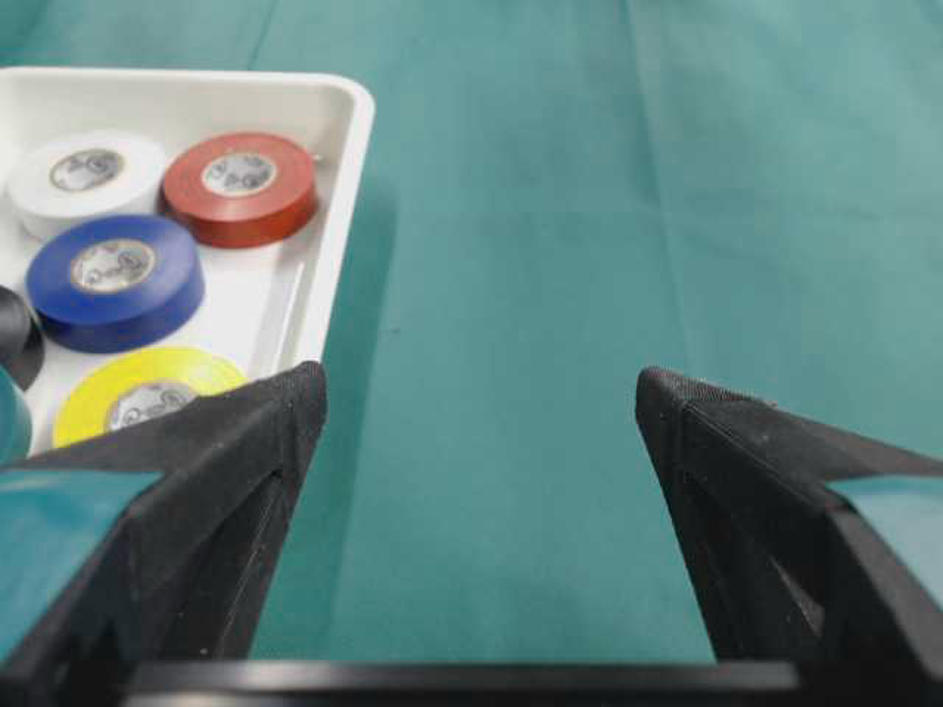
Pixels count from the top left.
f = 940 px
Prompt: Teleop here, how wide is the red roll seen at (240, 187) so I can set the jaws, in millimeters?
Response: 74mm.

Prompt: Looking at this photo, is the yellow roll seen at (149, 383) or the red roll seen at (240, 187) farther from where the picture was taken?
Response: The red roll.

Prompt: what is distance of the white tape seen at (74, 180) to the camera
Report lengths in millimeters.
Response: 484mm.

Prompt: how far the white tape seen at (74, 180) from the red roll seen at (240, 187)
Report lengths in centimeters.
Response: 9.2cm.

